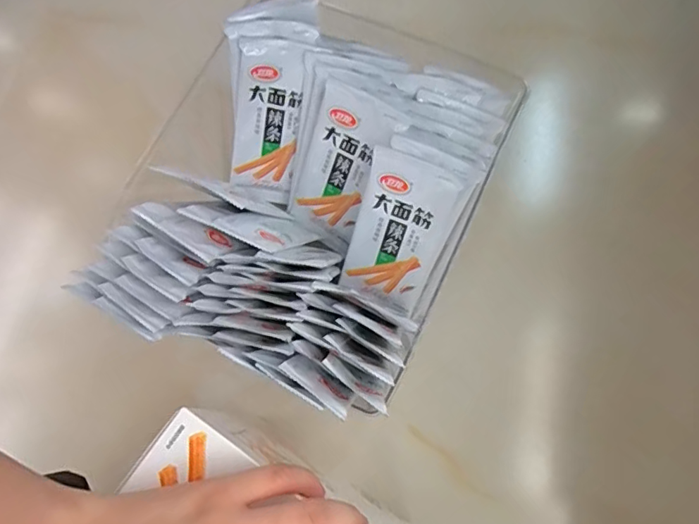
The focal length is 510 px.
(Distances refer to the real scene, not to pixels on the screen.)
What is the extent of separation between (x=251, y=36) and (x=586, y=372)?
1.447 feet

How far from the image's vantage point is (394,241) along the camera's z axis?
1.441ft

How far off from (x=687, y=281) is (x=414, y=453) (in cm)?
31.6

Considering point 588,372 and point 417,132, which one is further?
point 588,372

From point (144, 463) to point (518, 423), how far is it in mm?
362

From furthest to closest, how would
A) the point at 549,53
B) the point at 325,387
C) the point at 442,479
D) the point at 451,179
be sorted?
the point at 549,53
the point at 442,479
the point at 451,179
the point at 325,387

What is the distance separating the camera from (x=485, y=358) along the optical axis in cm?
51.3

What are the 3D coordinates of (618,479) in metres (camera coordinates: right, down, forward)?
(0.246, 0.199, 0.463)

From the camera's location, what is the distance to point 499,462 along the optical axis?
0.48 metres

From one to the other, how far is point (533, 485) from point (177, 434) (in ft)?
1.15

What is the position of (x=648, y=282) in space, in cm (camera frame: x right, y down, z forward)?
(29.9, 2.1, 50.5)

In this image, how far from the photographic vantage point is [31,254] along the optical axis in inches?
50.09

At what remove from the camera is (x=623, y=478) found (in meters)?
0.46

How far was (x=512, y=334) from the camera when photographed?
20.36 inches

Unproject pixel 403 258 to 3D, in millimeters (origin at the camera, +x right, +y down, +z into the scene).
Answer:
(47, -3, 444)

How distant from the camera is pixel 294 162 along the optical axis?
0.49 m

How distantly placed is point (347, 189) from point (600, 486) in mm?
357

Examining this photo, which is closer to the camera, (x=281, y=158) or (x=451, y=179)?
(x=451, y=179)

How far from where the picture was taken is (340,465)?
0.47 meters

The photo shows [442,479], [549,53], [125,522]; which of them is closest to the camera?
[125,522]

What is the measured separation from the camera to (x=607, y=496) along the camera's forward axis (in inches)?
18.02

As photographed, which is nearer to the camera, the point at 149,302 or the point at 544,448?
the point at 149,302

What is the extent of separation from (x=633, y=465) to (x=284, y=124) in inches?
17.68
